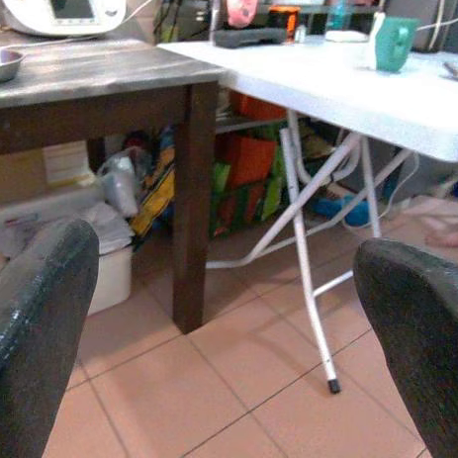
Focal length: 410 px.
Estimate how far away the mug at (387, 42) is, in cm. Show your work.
True size ≈ 7.5 cm
Opposite edges: (372, 39), (411, 47)
Size in the image = √((411 - 372)² + (47 - 39)²) = 40 px
Distance from the camera = focal length × true size / size in the image = 410 × 7.5 / 40 = 76.9 cm
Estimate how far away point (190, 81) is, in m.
0.722
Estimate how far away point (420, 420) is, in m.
0.078
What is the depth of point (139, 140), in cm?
130.7
